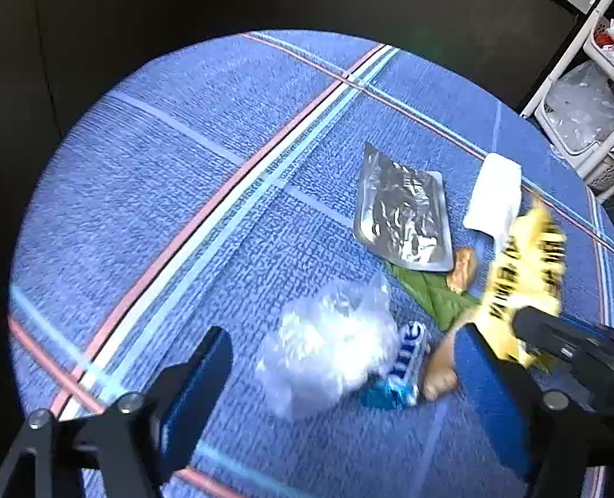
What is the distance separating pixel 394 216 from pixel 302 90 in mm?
149

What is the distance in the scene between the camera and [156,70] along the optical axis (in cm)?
25.9

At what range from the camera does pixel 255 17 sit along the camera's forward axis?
885mm

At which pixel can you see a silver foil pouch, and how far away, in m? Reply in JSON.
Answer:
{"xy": [403, 215], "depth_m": 0.220}

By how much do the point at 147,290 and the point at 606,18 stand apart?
1.20 meters

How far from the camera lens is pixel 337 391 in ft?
0.47

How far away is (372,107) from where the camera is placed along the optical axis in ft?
0.98

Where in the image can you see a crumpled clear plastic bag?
[328,351]

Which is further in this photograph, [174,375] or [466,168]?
[466,168]

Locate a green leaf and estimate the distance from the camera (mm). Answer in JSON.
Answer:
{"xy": [430, 294], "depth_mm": 203}

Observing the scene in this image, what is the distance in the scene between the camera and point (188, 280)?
0.18 m

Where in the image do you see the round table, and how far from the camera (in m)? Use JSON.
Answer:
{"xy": [183, 210], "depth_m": 0.198}

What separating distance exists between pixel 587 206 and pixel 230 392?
0.42 m

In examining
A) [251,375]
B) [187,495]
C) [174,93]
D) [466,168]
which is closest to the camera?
[187,495]

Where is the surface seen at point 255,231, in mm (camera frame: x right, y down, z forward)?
(-29, -10, 203)

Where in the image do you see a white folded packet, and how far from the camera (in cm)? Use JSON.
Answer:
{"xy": [492, 195], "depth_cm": 25.4}

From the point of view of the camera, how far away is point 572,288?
0.800 feet

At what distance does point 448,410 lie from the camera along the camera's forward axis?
169 millimetres

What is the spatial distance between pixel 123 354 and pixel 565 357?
21.1 centimetres

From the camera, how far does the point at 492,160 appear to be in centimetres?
28.6

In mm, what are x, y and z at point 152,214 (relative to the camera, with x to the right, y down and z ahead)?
(-89, -19, 191)

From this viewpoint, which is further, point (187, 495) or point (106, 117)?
point (106, 117)
